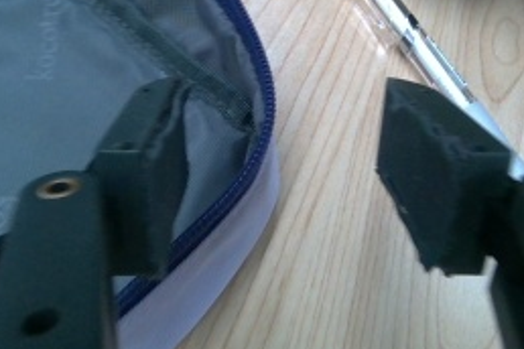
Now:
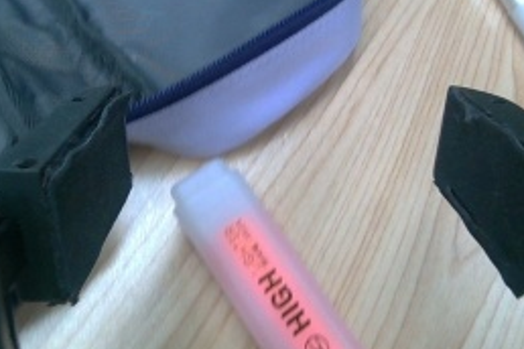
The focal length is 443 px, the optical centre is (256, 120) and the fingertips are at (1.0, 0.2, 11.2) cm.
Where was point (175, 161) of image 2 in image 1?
out of view
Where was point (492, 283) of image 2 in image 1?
out of view
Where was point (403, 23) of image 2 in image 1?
[330, 149]
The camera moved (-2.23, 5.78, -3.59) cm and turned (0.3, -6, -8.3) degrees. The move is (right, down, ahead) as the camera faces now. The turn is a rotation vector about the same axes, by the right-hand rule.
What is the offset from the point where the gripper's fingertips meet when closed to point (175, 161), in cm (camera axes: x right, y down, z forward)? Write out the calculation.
Same point in image 1: out of view, so can't triangulate
Depth ≈ 15.9 cm
Right of the camera = (x - centre x) × depth / focal length = (175 - 256) × 15.9 / 443 = -2.9 cm
Down from the camera = (y - centre y) × depth / focal length = (161 - 120) × 15.9 / 443 = 1.5 cm
Offset = (right, down, depth) - fingertips = (-2.9, 1.5, 15.9) - (1.0, 0.2, 11.2) = (-3.9, 1.3, 4.7) cm
If I closed now, would that point be between the fingertips? no
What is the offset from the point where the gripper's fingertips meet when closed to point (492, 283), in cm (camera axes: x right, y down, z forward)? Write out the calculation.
Same point in image 1: out of view, so can't triangulate
Depth ≈ 14.8 cm
Right of the camera = (x - centre x) × depth / focal length = (492 - 256) × 14.8 / 443 = 7.9 cm
Down from the camera = (y - centre y) × depth / focal length = (283 - 120) × 14.8 / 443 = 5.4 cm
Offset = (right, down, depth) - fingertips = (7.9, 5.4, 14.8) - (1.0, 0.2, 11.2) = (6.9, 5.2, 3.6) cm
If I closed now, would that point be between the fingertips? no
